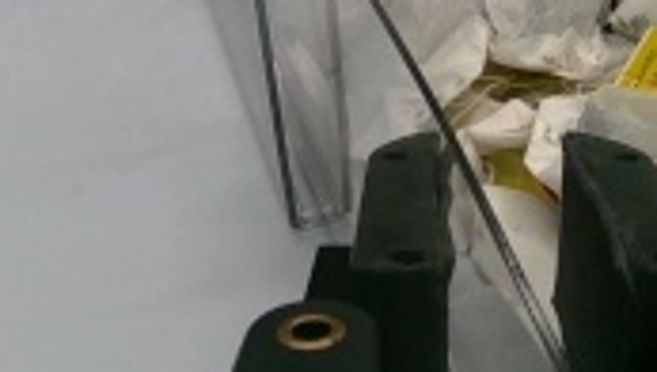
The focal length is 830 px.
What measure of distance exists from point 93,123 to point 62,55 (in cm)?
4.1

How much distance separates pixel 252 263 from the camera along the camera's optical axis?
8.78 inches

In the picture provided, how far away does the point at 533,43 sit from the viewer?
0.576ft

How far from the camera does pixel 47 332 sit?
213 millimetres

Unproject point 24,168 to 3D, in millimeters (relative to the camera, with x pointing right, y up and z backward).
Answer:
(-89, 5, -256)

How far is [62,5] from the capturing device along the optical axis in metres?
0.317

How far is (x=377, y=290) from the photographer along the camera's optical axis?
7.6cm

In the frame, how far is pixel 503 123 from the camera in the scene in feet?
0.519

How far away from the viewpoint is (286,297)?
0.705 feet

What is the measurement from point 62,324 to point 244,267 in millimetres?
46

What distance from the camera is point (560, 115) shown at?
6.14 inches

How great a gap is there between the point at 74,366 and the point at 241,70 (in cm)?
11.4

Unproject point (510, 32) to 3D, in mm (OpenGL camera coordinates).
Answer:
(41, 35, -181)

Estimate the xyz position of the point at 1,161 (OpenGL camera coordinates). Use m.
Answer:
(-0.097, 0.008, -0.259)

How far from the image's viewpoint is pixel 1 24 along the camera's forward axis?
0.310 m

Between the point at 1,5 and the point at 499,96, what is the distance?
0.221 metres

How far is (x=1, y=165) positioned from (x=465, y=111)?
154 millimetres
